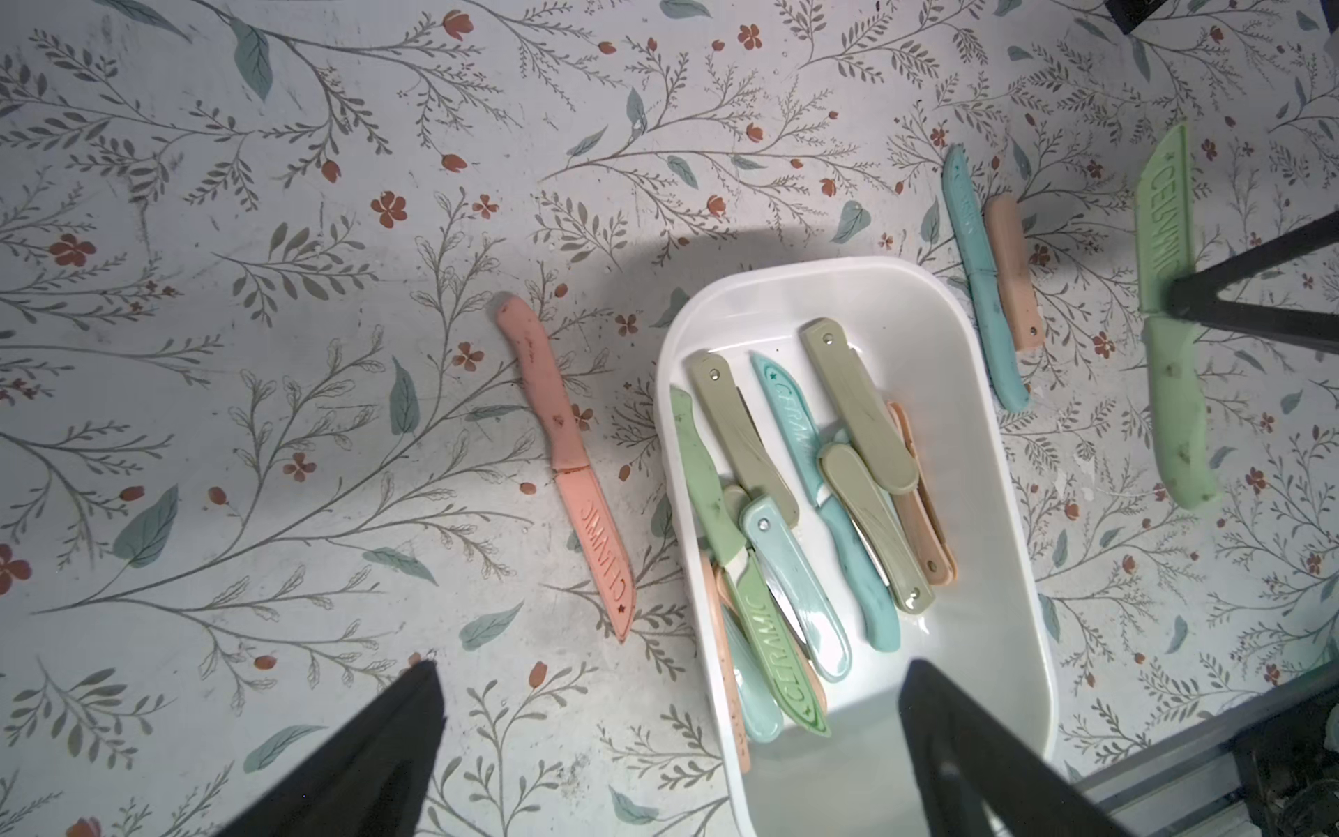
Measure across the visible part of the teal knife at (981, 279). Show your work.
True size ≈ 17.1 cm
Edge pixels: (948, 149), (1016, 412)
Apparent size = sqrt((1016 - 948)^2 + (412 - 149)^2) = 272 px
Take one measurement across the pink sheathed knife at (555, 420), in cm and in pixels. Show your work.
True size ≈ 16.7 cm
Edge pixels: (509, 295), (630, 623)
Apparent size = sqrt((630 - 509)^2 + (623 - 295)^2) = 350 px
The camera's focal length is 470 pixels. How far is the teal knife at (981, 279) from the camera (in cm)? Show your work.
Distance from the camera = focal length * true size / apparent size = 470 * 17.1 / 272 = 29.5 cm
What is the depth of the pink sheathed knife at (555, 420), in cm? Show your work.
Distance from the camera = focal length * true size / apparent size = 470 * 16.7 / 350 = 22.4 cm
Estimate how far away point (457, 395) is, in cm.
23.4
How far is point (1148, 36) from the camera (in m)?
0.378
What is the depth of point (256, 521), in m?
0.210
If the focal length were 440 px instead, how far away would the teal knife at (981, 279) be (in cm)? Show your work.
Distance from the camera = focal length * true size / apparent size = 440 * 17.1 / 272 = 27.7 cm
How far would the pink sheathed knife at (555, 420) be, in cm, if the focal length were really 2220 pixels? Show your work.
Distance from the camera = focal length * true size / apparent size = 2220 * 16.7 / 350 = 105.9 cm
